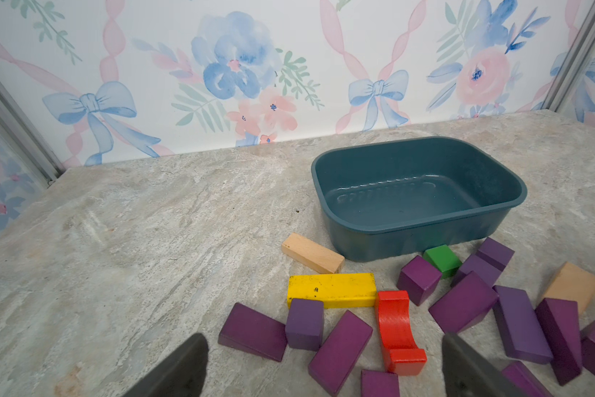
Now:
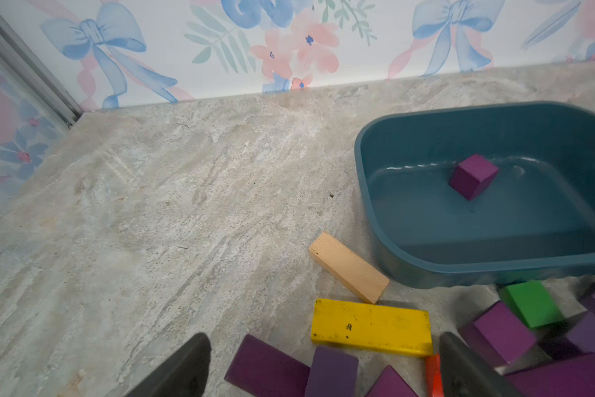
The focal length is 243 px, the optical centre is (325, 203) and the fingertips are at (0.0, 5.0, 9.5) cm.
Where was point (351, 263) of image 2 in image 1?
[315, 250]
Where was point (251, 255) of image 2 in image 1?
[234, 258]
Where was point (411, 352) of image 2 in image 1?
[362, 299]
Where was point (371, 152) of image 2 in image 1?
[324, 173]
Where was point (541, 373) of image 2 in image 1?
[448, 295]
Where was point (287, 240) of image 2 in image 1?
[263, 244]
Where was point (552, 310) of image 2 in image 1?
[455, 260]
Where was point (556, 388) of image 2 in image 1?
[457, 301]
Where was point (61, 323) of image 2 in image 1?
[56, 330]
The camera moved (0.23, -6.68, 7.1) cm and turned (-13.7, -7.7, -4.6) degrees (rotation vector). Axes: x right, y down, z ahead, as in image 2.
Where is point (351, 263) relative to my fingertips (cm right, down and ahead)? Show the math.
Same point in image 1: (315, 250)
Lens distortion: small
Corrected for the turn = (315, 250) rotated by (13.7, 7.7, 4.6) degrees = (346, 192)
Shift in y = 192 - 263 = -71 px
Pixels from centre = 192 - 203 = -11 px
Depth = (focal length * move down - pixels from centre * move ahead) / shift = (243 * (-6.68) - (-11) * 7.1) / (-71) = (-1623.24 - (-78.1)) / (-71) = -1545.14 / (-71) = 21.8 cm
Right of the camera ~ 2.3 cm
Down from the camera ~ 5.0 cm
Offset = (right, down, depth) - fingertips = (2.3, 5.0, 21.8) - (0.0, 5.0, 9.5) = (2.3, 0.0, 12.3) cm
Is that point where the fingertips would close? no
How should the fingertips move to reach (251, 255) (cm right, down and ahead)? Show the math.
Same point in image 1: (234, 258)
Lens distortion: small
Corrected for the turn = (234, 258) rotated by (13.7, 7.7, 4.6) degrees = (270, 192)
Shift in y = 192 - 255 = -63 px
Pixels from centre = 192 - 203 = -11 px
Depth = (focal length * move down - pixels from centre * move ahead) / shift = (243 * (-6.68) - (-11) * 7.1) / (-63) = (-1623.24 - (-78.1)) / (-63) = -1545.14 / (-63) = 24.5 cm
Right of the camera ~ -7.4 cm
Down from the camera ~ 4.9 cm
Offset = (right, down, depth) - fingertips = (-7.4, 4.9, 24.5) - (0.0, 5.0, 9.5) = (-7.4, -0.1, 15.0) cm
Is that point where the fingertips would close? no
